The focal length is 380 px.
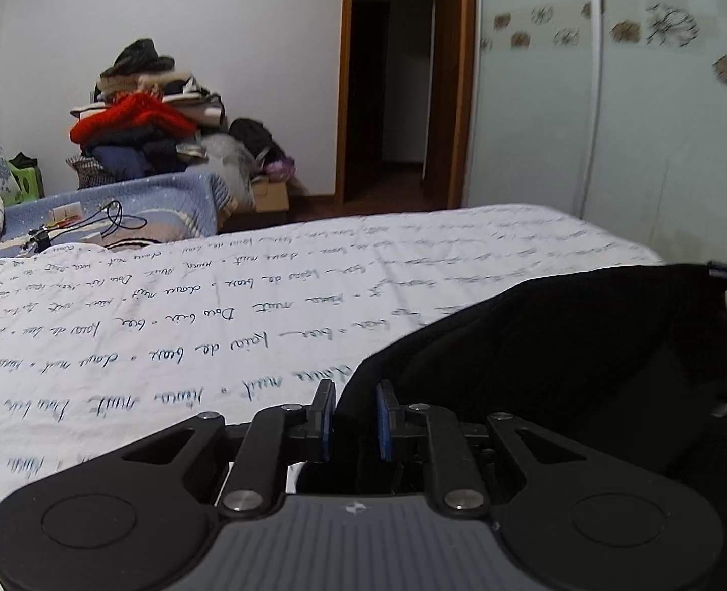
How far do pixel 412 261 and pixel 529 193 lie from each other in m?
0.99

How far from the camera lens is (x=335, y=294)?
0.44 m

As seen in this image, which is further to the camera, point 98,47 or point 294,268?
point 98,47

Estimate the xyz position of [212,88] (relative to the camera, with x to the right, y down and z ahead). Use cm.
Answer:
(-100.7, -139.4, 211.8)

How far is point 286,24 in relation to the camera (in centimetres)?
204.7

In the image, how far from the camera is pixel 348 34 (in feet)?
7.17

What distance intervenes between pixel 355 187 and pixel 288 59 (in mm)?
1293

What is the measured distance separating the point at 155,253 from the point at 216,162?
1.63 meters

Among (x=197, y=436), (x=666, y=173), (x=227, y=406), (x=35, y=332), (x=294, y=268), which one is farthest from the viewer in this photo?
(x=666, y=173)

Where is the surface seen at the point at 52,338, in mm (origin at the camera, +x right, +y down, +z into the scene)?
(-345, 47, 312)

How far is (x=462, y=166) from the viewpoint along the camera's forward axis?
1729 millimetres

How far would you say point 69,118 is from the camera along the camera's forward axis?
5.930ft

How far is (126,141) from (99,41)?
3.672 ft

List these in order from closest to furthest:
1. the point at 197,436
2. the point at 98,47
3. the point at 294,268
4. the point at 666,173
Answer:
the point at 197,436
the point at 294,268
the point at 666,173
the point at 98,47

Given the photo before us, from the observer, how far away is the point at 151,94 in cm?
161.6

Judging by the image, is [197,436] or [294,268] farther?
[294,268]

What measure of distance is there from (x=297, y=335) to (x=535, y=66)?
4.344 feet

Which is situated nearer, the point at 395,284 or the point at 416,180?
the point at 395,284

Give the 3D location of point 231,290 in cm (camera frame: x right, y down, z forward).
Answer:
(-15.8, -0.6, 43.4)

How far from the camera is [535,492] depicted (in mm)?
58

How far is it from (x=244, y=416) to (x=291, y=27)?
2667mm

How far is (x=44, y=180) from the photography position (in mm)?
1929

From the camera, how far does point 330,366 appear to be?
322 mm
